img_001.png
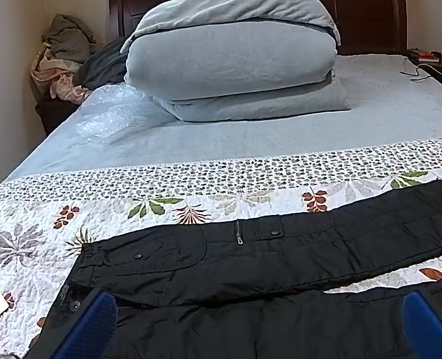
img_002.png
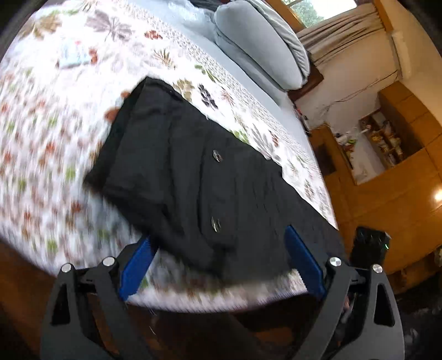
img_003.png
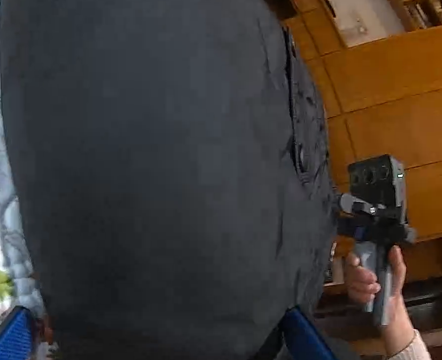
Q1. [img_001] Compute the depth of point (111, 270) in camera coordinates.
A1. 0.597 metres.

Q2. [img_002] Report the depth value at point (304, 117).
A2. 2.222 metres.

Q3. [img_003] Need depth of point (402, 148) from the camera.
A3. 1.457 metres.

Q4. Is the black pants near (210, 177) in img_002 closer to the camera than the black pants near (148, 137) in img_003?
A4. No.

